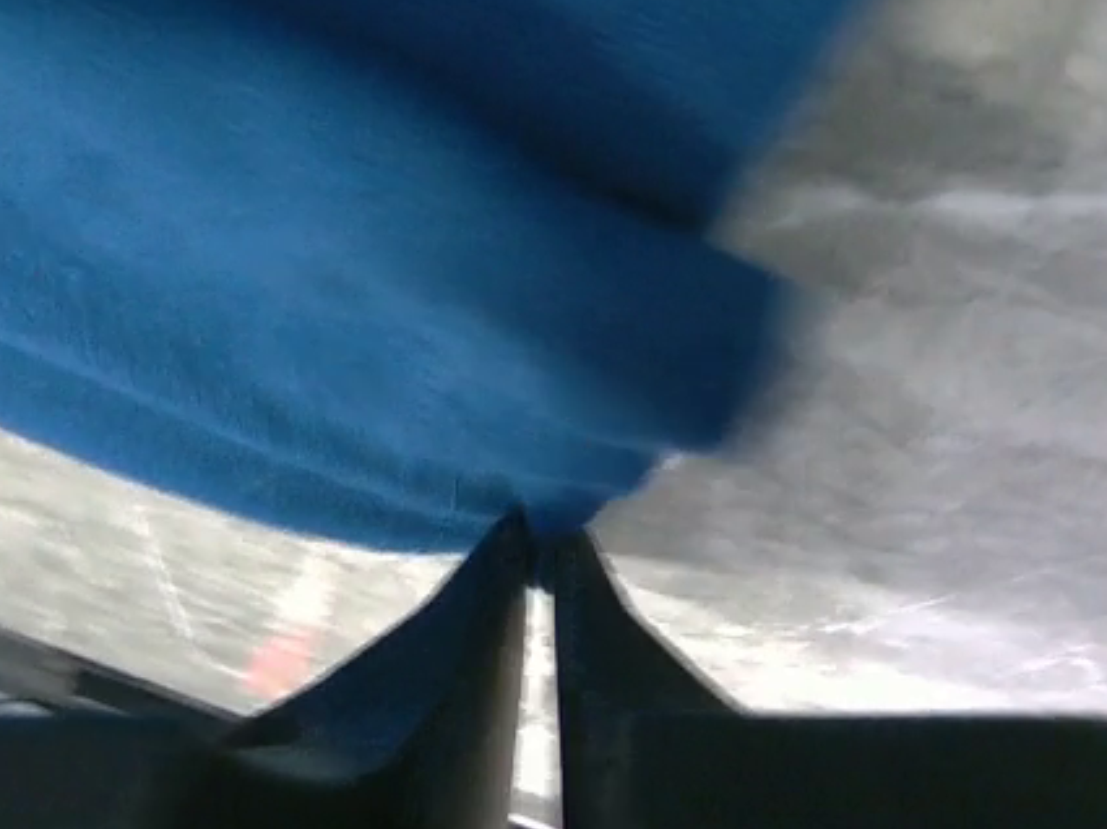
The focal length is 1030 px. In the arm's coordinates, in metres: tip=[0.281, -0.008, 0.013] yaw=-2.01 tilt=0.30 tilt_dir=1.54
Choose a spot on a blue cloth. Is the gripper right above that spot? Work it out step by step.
Blue cloth: pixel (269, 149)
Where the gripper would land: (544, 522)
Gap right in the picture ≈ -0.019 m
Gap up in the picture ≈ 0.074 m
Picture right, in the arm's axes = (cos(yaw), sin(yaw)) = (cos(-2.01), sin(-2.01)) = (-0.425, -0.905)
Picture up, in the arm's axes = (-sin(yaw), cos(yaw)) = (0.905, -0.425)
Move = gap right × picture right + gap up × picture up = -0.019 × (-0.425, -0.905) + 0.074 × (0.905, -0.425) = (0.075, -0.014) m
Goal = tip + move = (0.281, -0.008) + (0.075, -0.014) = (0.356, -0.022) m
Distance to move = √(0.075² + (-0.014)²) = 0.076 m
Lined up (within 0.02 m)? 0.076 ≥ 0.02, so no
